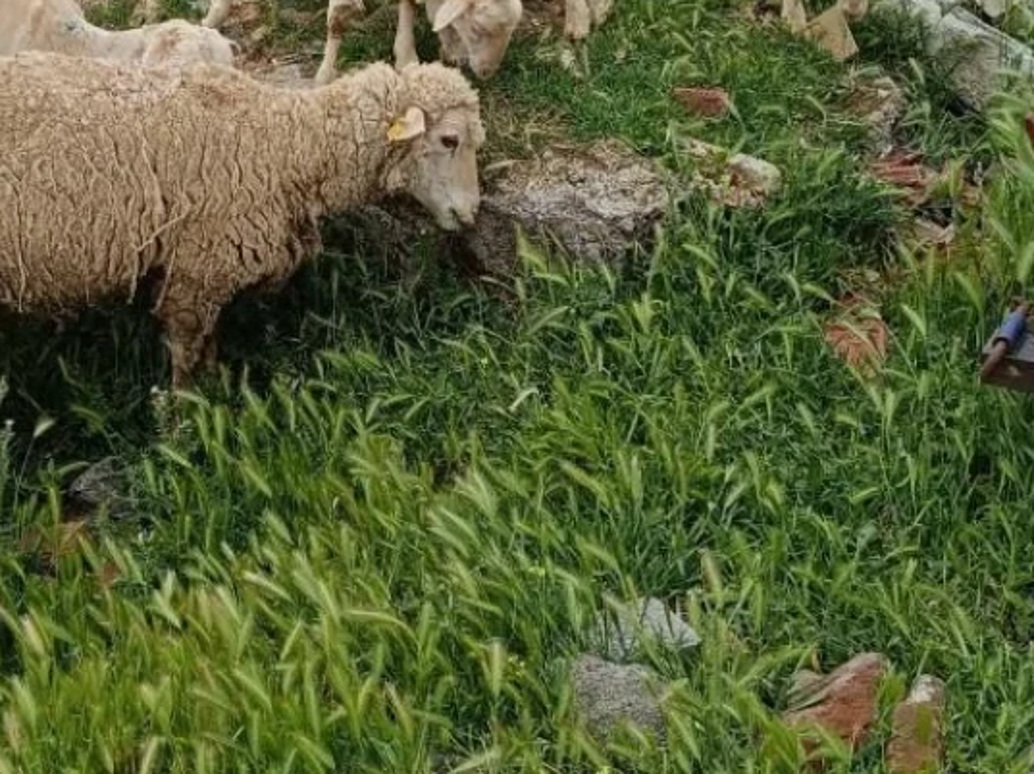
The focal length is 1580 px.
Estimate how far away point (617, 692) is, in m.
3.279
